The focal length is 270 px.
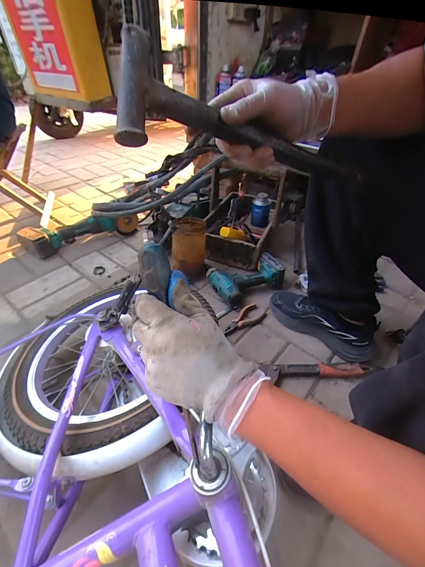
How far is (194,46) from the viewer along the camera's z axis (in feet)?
3.476

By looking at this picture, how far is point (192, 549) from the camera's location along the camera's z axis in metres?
0.299

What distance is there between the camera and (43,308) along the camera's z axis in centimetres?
70.6

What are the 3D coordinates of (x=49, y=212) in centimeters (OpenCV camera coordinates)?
(-65.1, -28.5, 106.2)

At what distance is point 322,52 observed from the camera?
119.5 cm

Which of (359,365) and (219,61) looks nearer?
(359,365)

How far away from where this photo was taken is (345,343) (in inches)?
24.41

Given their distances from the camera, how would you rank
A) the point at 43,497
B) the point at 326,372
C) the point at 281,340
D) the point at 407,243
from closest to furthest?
the point at 43,497 < the point at 407,243 < the point at 326,372 < the point at 281,340

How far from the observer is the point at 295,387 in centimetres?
57.9

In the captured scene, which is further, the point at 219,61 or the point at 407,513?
the point at 219,61

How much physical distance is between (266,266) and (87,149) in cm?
139.6

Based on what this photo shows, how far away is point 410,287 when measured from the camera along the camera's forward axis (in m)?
0.841

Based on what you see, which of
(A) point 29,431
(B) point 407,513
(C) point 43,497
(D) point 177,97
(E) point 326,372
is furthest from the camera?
(E) point 326,372

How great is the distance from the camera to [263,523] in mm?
304

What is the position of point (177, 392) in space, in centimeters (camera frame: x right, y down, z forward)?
(-3.2, 10.1, 24.7)

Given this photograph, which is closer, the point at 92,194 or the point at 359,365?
the point at 359,365

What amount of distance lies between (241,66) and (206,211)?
0.674 m

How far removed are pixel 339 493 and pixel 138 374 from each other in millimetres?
286

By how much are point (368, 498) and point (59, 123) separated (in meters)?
2.136

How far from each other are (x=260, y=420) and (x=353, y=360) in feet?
1.605

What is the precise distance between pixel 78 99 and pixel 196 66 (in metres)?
0.486

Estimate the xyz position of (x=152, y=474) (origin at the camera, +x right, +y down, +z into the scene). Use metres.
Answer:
(-0.083, 0.266, 0.371)

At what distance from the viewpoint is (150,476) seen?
1.210ft
